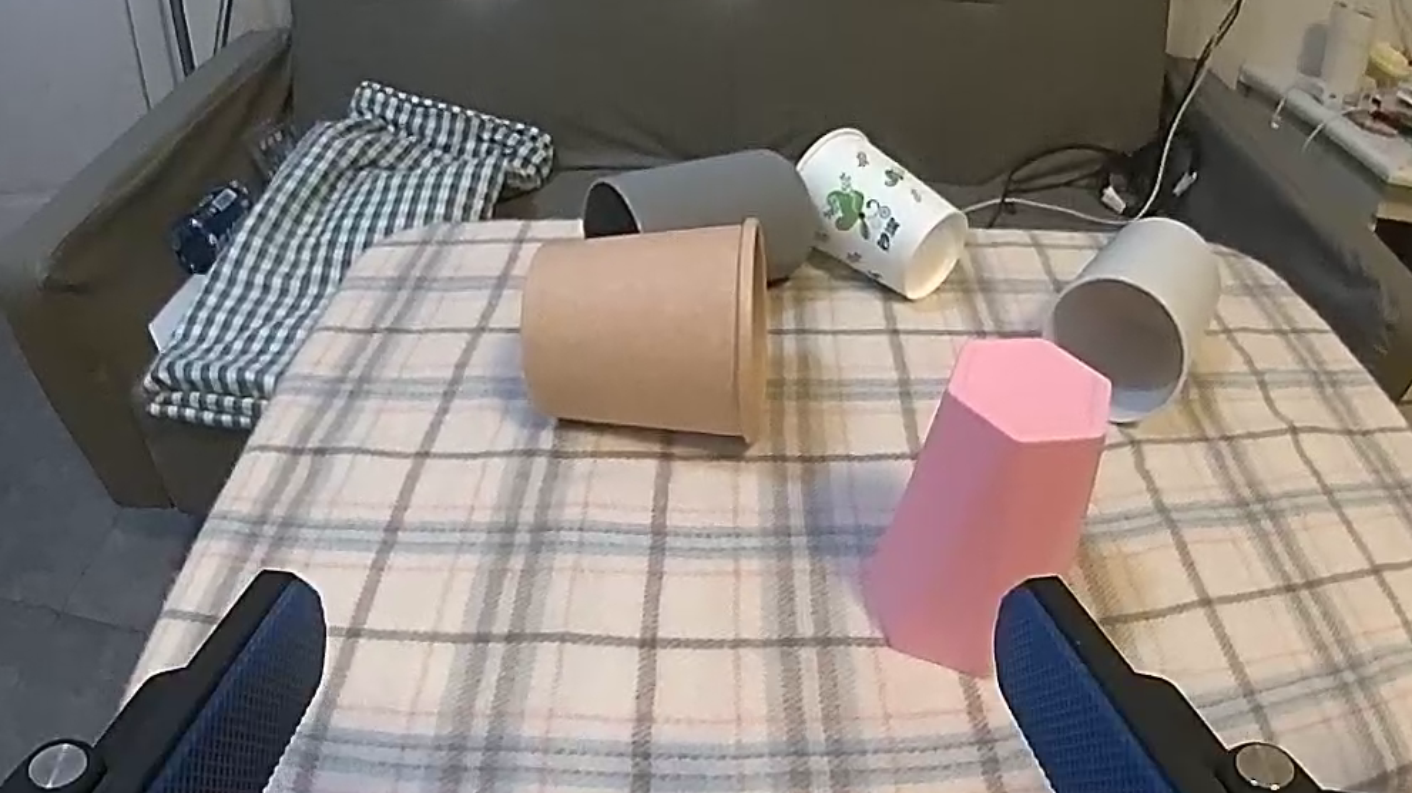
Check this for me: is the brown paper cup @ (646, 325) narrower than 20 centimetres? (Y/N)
Y
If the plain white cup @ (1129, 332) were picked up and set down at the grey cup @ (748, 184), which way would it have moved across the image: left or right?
Left
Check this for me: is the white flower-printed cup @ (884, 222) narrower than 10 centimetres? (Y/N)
Y
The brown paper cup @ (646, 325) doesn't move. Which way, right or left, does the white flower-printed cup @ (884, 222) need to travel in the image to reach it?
Left
